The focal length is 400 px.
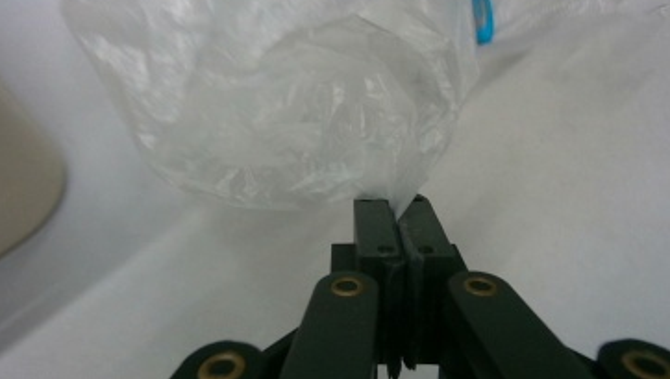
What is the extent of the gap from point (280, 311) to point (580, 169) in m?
0.14

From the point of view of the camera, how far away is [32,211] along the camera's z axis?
156 millimetres

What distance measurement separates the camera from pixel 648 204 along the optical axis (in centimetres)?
15.7

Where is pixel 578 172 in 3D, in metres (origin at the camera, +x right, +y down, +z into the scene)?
(0.104, -0.007, 0.165)

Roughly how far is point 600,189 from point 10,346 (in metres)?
0.23

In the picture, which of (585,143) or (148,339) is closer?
(148,339)

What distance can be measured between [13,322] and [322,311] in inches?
5.59

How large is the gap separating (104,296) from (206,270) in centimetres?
3.7

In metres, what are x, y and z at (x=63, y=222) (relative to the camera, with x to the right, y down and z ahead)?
(-0.109, 0.013, 0.166)

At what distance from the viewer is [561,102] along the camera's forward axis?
183 mm

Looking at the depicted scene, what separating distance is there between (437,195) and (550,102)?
0.08m

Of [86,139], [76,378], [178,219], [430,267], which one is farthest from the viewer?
[86,139]

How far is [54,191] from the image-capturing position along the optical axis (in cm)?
16.3

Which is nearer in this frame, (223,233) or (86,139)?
(223,233)

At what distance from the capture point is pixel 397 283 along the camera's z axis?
80 mm

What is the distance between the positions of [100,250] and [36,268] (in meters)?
0.02

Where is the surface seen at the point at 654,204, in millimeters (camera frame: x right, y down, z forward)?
(131, 6, 157)

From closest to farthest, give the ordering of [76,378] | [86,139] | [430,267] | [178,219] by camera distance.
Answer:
[430,267] < [76,378] < [178,219] < [86,139]

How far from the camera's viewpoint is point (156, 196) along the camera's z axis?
0.556ft

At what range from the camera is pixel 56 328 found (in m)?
0.15

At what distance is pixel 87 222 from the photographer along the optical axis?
0.17 metres

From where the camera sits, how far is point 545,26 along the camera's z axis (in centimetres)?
20.7

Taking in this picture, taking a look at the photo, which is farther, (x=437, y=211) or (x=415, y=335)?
(x=437, y=211)
